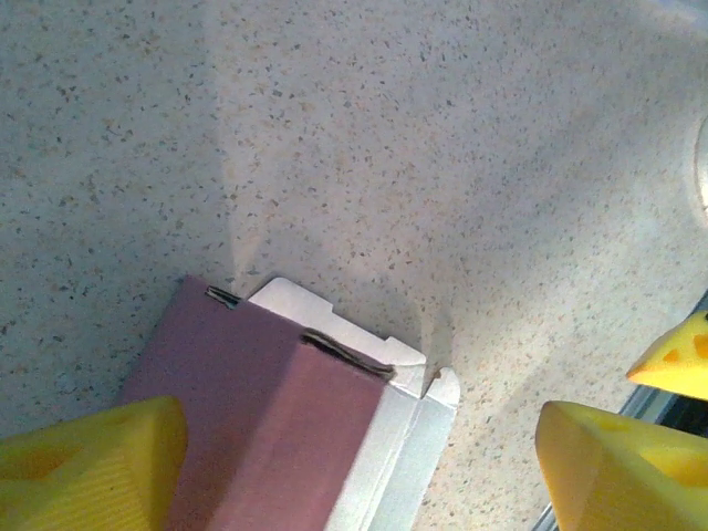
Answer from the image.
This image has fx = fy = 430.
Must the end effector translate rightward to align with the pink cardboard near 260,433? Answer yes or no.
no
